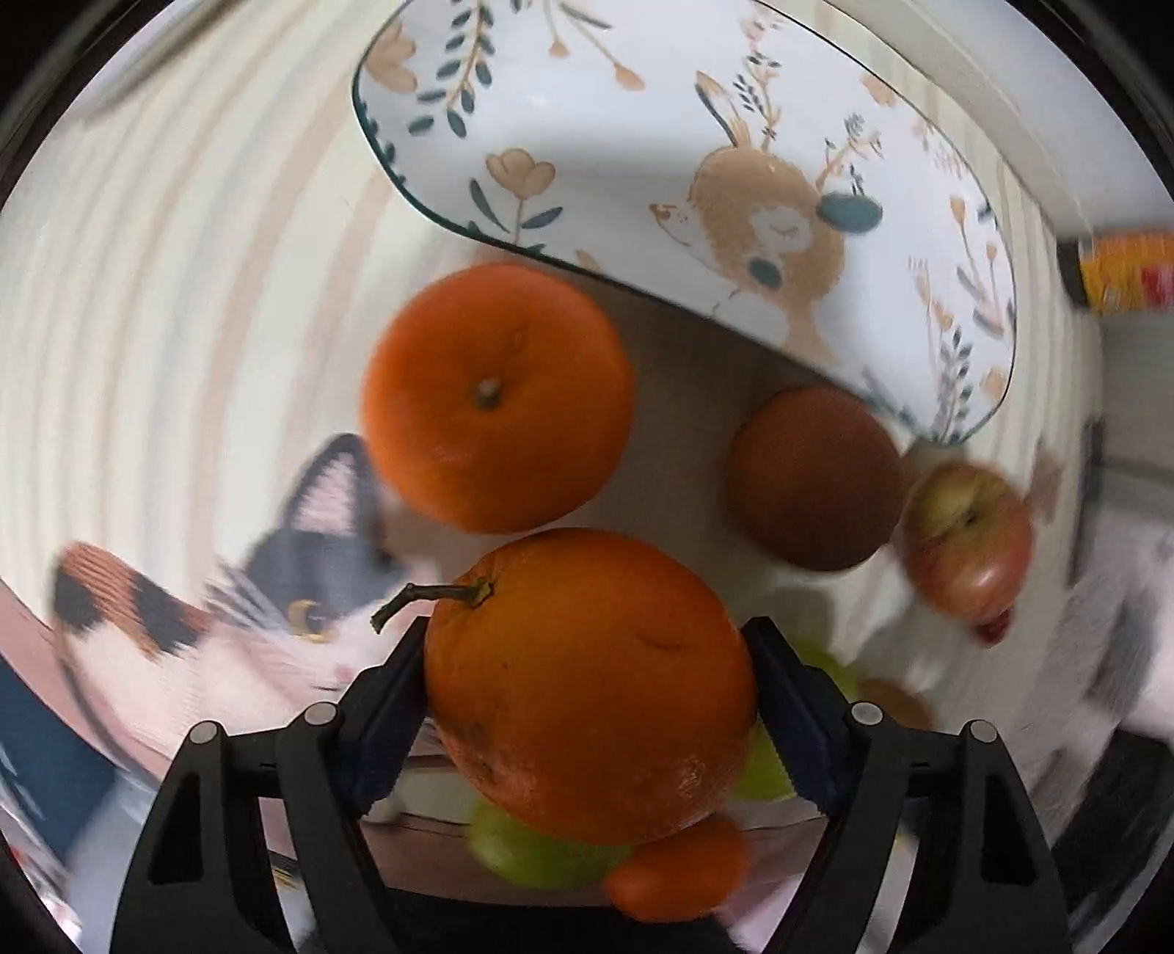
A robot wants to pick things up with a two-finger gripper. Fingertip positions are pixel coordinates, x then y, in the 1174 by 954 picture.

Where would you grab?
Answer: [[357, 457], [649, 341]]

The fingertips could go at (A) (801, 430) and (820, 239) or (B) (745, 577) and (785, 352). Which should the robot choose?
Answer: B

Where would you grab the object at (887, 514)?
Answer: [[767, 572], [806, 365]]

